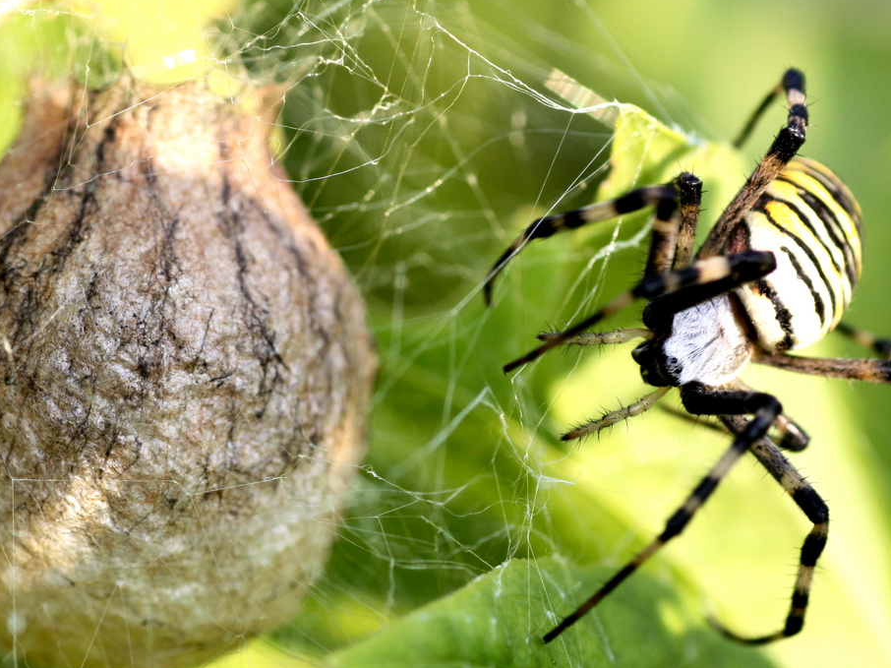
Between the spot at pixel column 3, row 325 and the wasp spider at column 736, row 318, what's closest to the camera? The spot at pixel column 3, row 325, by the look of it.
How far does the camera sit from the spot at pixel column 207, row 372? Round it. Roughly 6 cm from the viewpoint.
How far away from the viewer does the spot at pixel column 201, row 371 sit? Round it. 6 cm from the camera.
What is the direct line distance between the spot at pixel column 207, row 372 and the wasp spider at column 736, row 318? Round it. It's about 3 cm.
